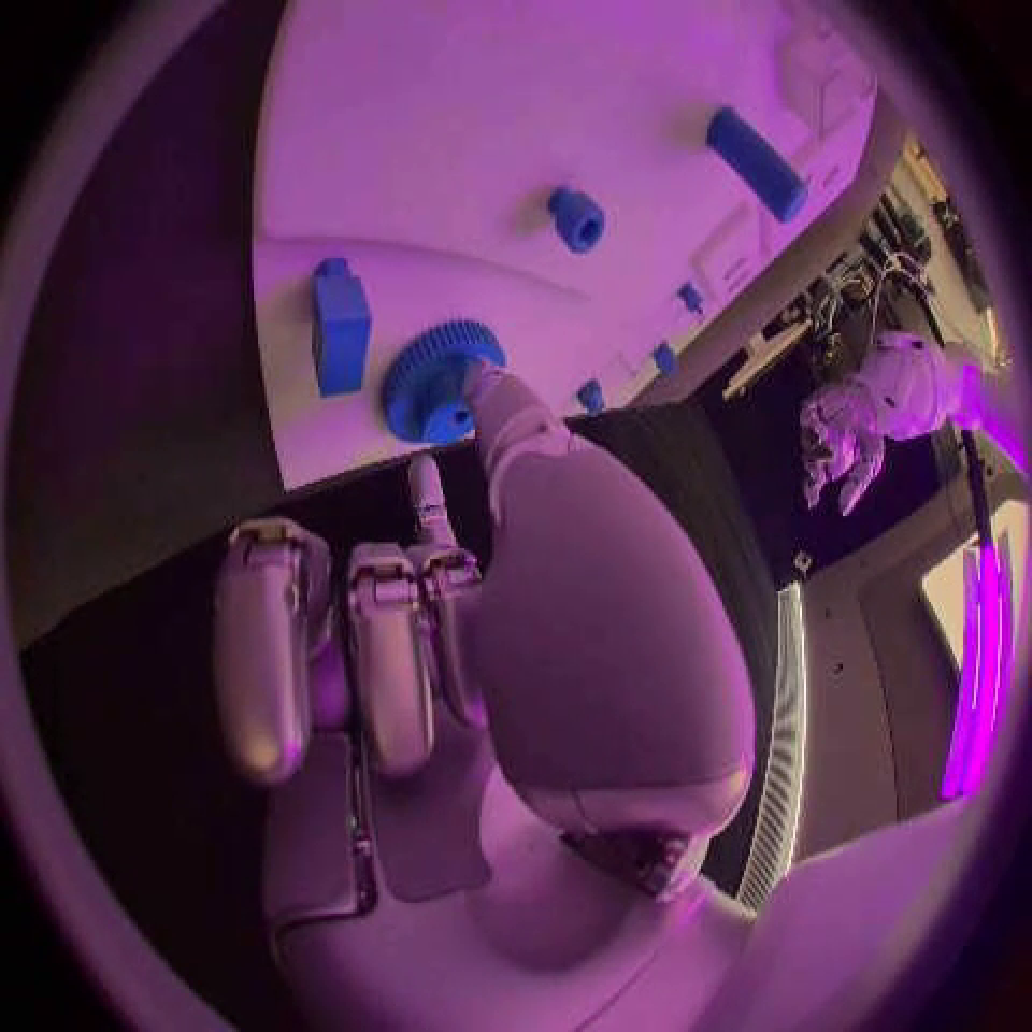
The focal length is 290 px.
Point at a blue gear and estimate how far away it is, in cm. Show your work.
Position in the image: (439, 381)
Edge pixels: (408, 441), (468, 321)
Apparent size = √((468 - 408)² + (441 - 321)²) = 134 px
Physical size ≈ 5.2 cm
Depth = focal length · physical size / apparent size = 290 · 5.2 / 134 = 11.3 cm
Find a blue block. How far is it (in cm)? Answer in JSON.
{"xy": [342, 323], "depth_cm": 5.6}
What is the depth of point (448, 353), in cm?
10.6
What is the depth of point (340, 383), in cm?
6.8
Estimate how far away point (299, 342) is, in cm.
7.3
